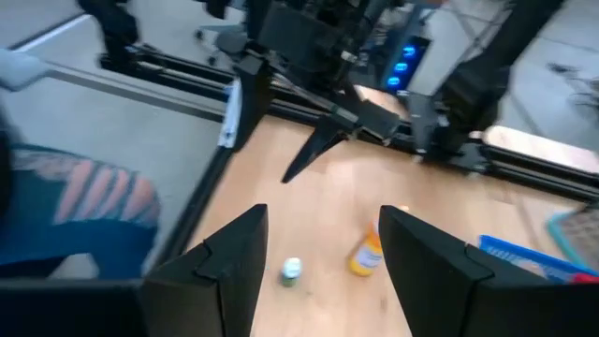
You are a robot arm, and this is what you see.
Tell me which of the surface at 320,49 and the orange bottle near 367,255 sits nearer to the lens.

surface at 320,49

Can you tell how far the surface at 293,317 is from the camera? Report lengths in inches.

12.6

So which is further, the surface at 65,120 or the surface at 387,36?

surface at 387,36

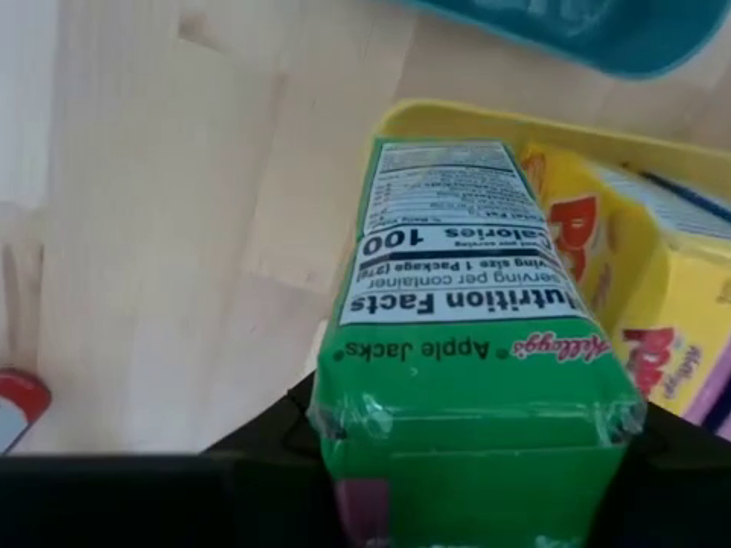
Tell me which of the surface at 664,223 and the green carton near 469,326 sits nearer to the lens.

green carton near 469,326

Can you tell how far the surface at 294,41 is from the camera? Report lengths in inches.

8.4

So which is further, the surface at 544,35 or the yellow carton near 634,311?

surface at 544,35

